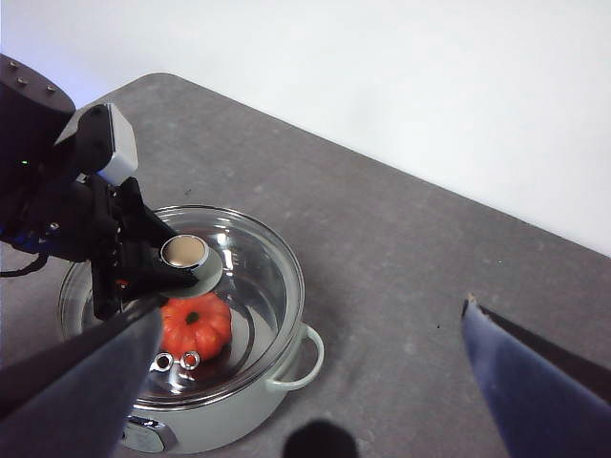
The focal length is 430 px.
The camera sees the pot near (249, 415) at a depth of 42.3 cm.
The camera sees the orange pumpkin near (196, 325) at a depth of 44.7 cm.
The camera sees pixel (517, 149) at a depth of 68.5 cm.
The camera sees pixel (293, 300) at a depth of 45.6 cm.
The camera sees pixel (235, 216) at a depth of 51.2 cm.
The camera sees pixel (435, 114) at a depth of 72.1 cm.
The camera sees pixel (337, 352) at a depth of 55.5 cm.
